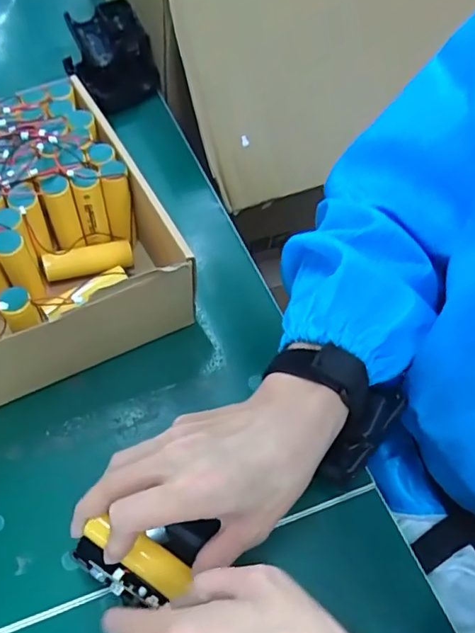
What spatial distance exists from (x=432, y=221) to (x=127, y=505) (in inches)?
9.65

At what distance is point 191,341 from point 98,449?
114 millimetres

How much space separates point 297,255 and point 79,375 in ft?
0.596

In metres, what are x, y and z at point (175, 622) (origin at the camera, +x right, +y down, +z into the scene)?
(-0.026, 0.130, 0.200)

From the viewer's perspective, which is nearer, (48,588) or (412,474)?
(48,588)

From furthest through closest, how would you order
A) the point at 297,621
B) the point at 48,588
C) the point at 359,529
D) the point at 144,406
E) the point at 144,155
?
1. the point at 144,155
2. the point at 144,406
3. the point at 359,529
4. the point at 48,588
5. the point at 297,621

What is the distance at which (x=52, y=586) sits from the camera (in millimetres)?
303

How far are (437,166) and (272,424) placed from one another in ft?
0.573

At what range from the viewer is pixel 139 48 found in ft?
1.945

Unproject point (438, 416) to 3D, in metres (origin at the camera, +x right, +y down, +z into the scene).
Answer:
(0.125, 0.066, 0.333)

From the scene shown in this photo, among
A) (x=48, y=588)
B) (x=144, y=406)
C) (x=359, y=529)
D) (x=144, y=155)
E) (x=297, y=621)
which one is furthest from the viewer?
(x=144, y=155)

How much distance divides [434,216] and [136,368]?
0.737 feet

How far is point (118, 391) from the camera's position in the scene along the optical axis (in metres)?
0.385

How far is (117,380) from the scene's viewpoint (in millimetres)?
391

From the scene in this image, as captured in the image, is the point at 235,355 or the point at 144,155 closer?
the point at 235,355

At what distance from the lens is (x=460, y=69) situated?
329mm

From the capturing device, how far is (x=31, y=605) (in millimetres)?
295

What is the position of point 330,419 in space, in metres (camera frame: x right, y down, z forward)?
(0.052, 0.061, 0.296)

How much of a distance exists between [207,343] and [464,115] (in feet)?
0.707

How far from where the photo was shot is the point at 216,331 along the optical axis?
1.368 ft

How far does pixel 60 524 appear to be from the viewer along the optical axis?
328 mm

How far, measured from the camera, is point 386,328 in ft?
1.037

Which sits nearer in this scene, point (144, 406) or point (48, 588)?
point (48, 588)
